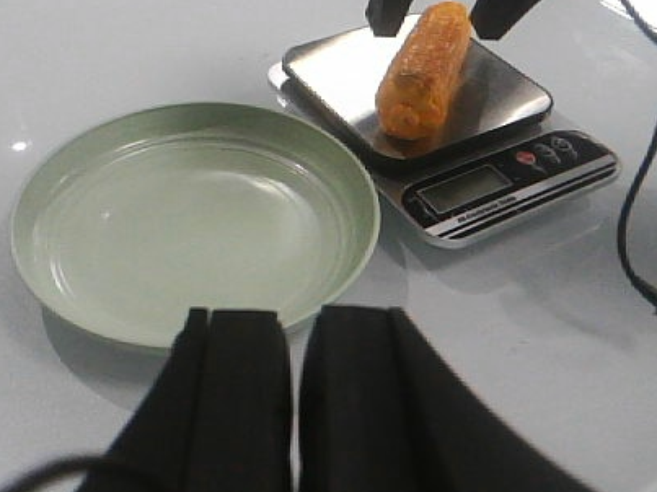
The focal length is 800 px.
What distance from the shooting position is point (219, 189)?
0.48 metres

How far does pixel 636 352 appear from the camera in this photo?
420 millimetres

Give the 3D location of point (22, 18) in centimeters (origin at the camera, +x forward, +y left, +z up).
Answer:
(62.9, 24.8, 18.4)

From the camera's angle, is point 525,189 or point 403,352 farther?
point 525,189

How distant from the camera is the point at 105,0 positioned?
0.66 meters

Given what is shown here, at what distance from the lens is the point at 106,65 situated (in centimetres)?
58.6

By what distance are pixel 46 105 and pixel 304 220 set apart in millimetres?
219

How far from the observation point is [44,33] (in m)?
0.62

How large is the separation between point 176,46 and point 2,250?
23.9 cm

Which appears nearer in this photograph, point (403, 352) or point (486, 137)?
point (403, 352)

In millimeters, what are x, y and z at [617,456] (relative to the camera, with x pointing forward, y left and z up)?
(377, -129, -94)

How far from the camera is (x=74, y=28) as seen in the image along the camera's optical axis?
0.62 m

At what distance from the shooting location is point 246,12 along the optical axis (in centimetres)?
65.3

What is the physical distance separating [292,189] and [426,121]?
90 mm

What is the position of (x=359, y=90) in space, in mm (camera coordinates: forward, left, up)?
(505, -20, 99)

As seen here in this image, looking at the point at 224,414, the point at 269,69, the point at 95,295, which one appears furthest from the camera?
the point at 269,69

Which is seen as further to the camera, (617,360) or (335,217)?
(335,217)

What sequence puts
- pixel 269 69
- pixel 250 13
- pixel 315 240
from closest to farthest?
pixel 315 240 → pixel 269 69 → pixel 250 13

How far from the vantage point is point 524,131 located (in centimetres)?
50.5

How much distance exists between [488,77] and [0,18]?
0.39m

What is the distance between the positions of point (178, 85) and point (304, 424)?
0.50m

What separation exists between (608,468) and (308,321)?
0.15m

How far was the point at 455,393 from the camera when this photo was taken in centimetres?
9.1
